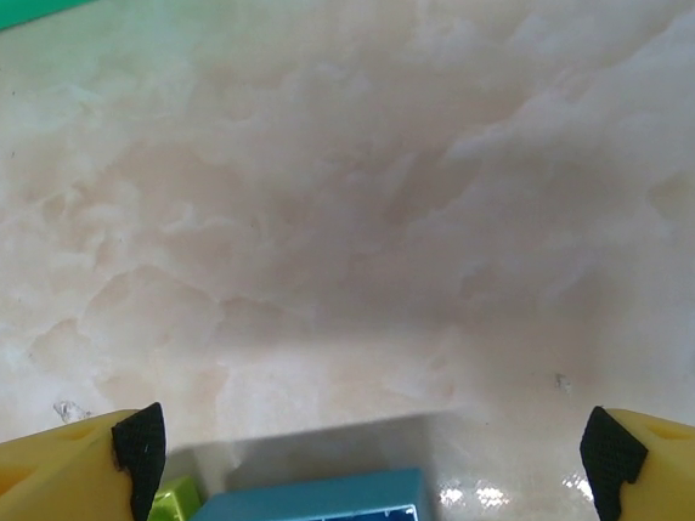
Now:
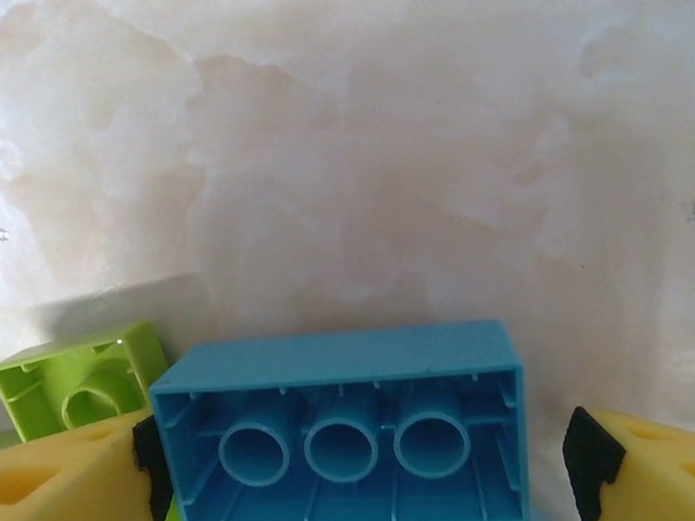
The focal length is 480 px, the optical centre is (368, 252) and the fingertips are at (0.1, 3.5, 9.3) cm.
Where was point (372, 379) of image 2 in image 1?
[320, 518]
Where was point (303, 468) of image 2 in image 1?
out of view
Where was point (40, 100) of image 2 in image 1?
[127, 329]
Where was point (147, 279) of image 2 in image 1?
[190, 445]
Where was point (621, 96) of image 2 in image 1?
[491, 308]
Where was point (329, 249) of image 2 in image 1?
[312, 419]
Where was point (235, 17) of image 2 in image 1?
[244, 275]
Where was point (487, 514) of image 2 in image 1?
out of view
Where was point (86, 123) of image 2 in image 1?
[154, 342]
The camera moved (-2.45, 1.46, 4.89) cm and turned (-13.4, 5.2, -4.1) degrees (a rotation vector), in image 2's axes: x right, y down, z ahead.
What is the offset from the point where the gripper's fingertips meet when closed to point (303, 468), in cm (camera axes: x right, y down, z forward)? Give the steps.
Same point in image 1: out of view, so can't triangulate
Depth ≈ 8.8 cm
Right of the camera = (x - centre x) × depth / focal length = (303 - 368) × 8.8 / 480 = -1.2 cm
Down from the camera = (y - centre y) × depth / focal length = (468 - 252) × 8.8 / 480 = 4.0 cm
Offset = (right, down, depth) - fingertips = (-1.2, 4.0, 8.8) - (0.1, 3.5, 9.3) = (-1.3, 0.5, -0.5) cm
Is that point where the fingertips would close? yes
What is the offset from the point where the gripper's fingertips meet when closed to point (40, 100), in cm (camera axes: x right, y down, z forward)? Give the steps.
Same point in image 1: (127, 329)
Lens distortion: small
Corrected for the turn = (127, 329) rotated by (13.4, -5.2, 4.1) degrees = (70, 197)
Parallax in y = 197 - 100 = 97 px
Pixels from centre = 197 - 252 = -55 px
Depth = (focal length × move down - pixels from centre × move ahead) / parallax = (480 × 1.46 - (-55) × 4.89) / 97 = (700.8 - (-268.95)) / 97 = 969.75 / 97 = 10.0 cm
Right of the camera = (x - centre x) × depth / focal length = (40 - 368) × 10.0 / 480 = -6.8 cm
Down from the camera = (y - centre y) × depth / focal length = (100 - 252) × 10.0 / 480 = -3.2 cm
Offset = (right, down, depth) - fingertips = (-6.8, -3.2, 10.0) - (0.1, 3.5, 9.3) = (-6.9, -6.7, 0.7) cm
Is that point where the fingertips would close? no
